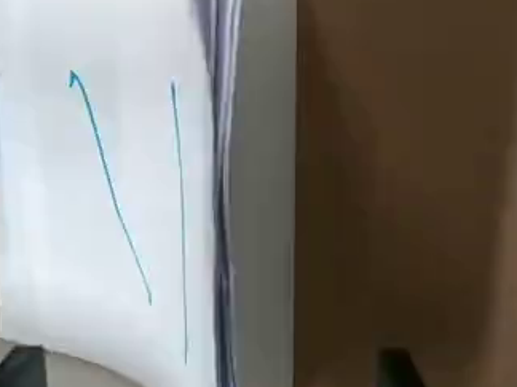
1. How big is the gap between the gripper tips and the white plastic bin seen at (x=260, y=171)?
[a] 3.4 inches
[b] 1.8 inches
[a] 3.4 inches
